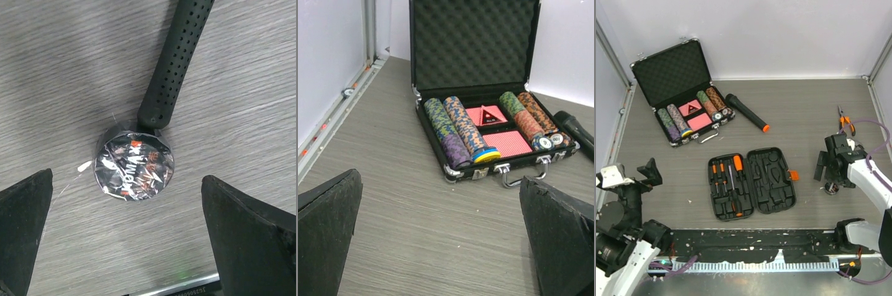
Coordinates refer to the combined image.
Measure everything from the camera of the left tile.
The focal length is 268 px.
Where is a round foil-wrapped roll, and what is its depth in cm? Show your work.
Location: (133, 164)
Edges: (96, 156), (171, 176)
Size in pixels = √((171 − 96)² + (176 − 156)²) = 78 px
Actual size ≈ 5.2 cm
Distance = focal length × actual size / size in pixels = 268 × 5.2 / 78 = 17.9 cm
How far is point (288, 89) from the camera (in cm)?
17.9
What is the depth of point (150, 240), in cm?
23.1
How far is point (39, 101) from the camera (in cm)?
16.8
